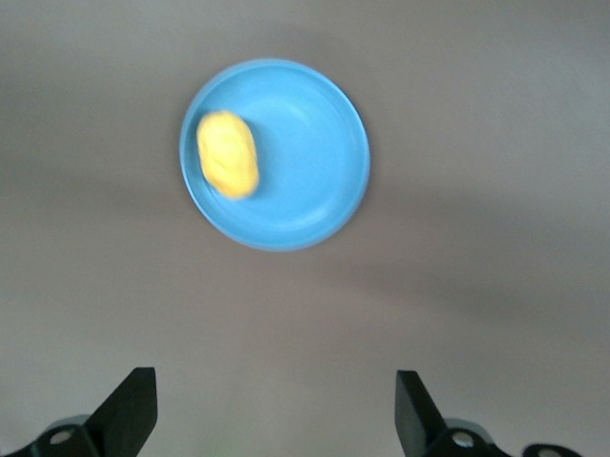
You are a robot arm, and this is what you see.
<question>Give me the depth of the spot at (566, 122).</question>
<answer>42.6 centimetres</answer>
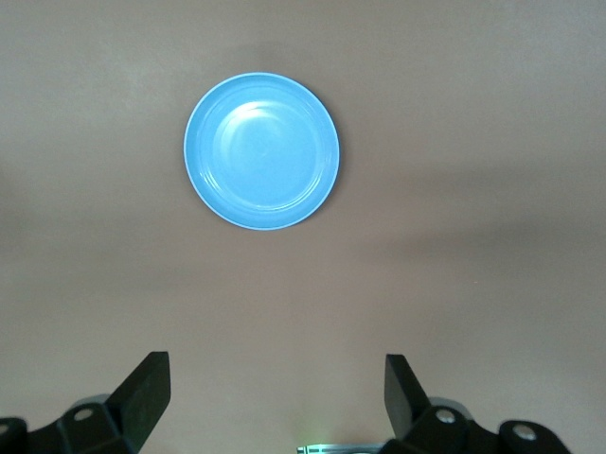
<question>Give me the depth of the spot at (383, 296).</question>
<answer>54.7 centimetres</answer>
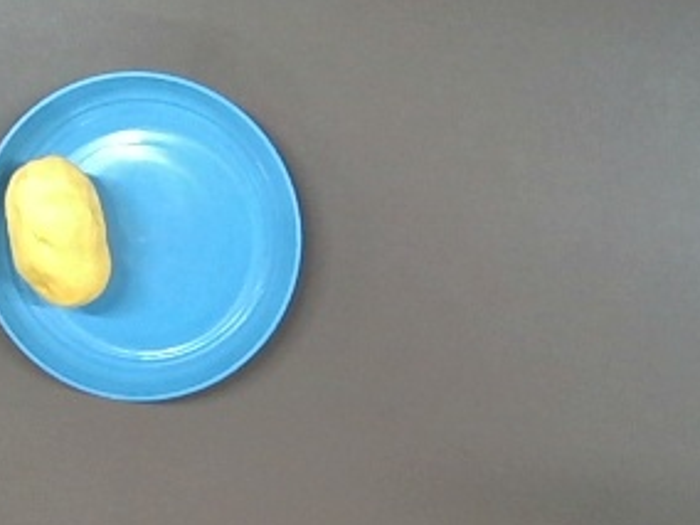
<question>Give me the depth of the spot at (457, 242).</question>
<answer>61.3 centimetres</answer>
